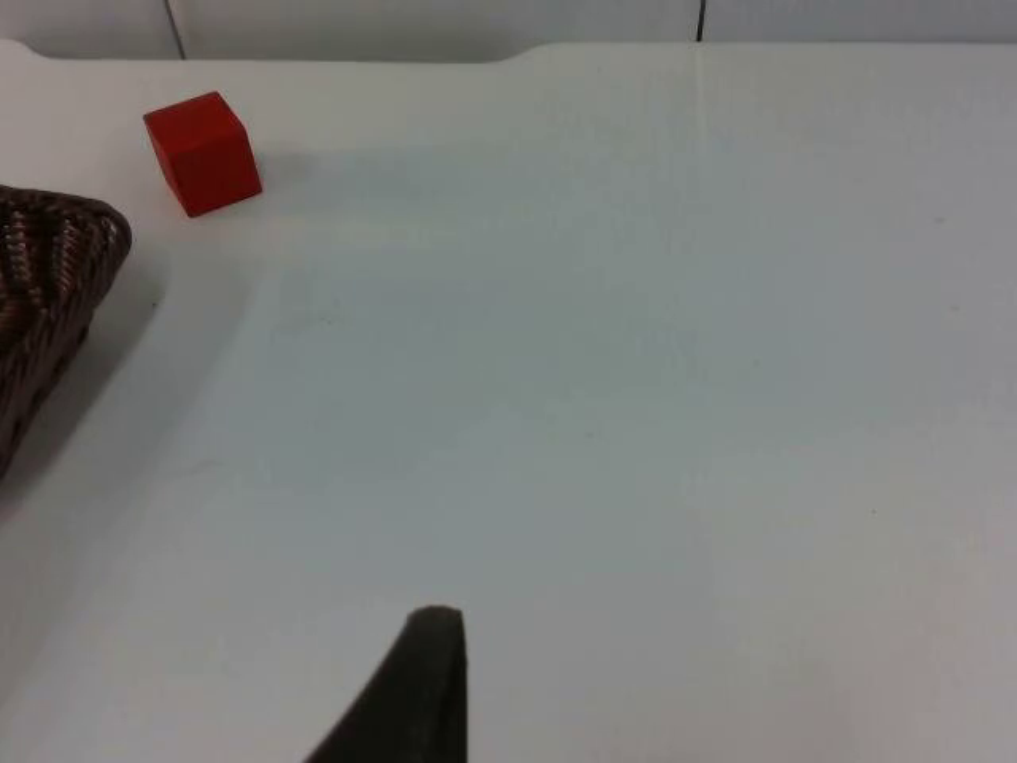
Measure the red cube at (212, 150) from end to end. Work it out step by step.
Physical size ≈ 5.5 cm
Endpoints: (161, 169), (248, 137)
Size in pixels = √((248 − 161)² + (169 − 137)²) = 93 px
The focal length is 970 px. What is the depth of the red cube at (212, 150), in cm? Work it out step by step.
Distance = focal length × physical size ÷ size in pixels = 970 × 5.5 ÷ 93 = 57.4 cm
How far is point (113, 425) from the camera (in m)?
0.502
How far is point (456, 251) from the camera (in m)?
0.582
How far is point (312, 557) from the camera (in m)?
0.447
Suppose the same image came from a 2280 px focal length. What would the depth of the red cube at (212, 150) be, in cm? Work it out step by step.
Distance = focal length × physical size ÷ size in pixels = 2280 × 5.5 ÷ 93 = 134.8 cm
